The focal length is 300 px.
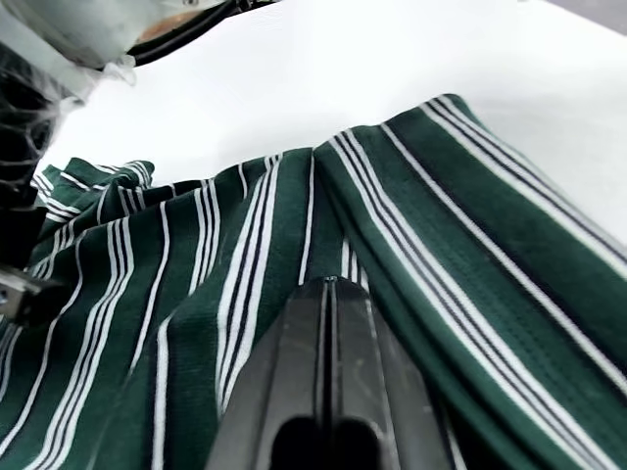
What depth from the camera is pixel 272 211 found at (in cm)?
11.0

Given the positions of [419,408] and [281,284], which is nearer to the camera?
[419,408]

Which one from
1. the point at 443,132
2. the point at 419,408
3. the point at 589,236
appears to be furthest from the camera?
the point at 443,132

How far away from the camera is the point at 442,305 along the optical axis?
7.9 cm

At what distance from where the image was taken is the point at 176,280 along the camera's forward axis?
12.4cm

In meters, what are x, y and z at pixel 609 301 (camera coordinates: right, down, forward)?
(0.064, 0.010, 0.065)

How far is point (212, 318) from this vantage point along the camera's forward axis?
0.088 m

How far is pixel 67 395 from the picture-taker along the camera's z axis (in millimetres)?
113

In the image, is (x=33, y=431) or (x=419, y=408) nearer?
(x=419, y=408)

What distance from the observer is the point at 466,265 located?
8.5 cm

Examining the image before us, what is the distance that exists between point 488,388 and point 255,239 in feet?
0.260

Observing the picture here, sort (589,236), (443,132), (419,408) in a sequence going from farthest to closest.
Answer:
(443,132), (589,236), (419,408)

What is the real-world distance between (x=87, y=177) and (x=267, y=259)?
0.201m

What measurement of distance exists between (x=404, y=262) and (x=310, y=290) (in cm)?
3.1

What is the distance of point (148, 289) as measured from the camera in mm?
126

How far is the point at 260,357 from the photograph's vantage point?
0.193 ft

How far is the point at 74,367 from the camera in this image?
0.380 feet

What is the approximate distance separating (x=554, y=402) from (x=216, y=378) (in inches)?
3.11

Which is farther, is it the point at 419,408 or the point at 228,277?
the point at 228,277

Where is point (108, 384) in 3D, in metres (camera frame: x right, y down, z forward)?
(-0.085, 0.051, 0.118)

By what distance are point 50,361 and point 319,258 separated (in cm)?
11.8

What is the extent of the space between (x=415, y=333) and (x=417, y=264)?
0.072 feet

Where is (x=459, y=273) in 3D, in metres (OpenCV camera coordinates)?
(0.040, 0.005, 0.084)
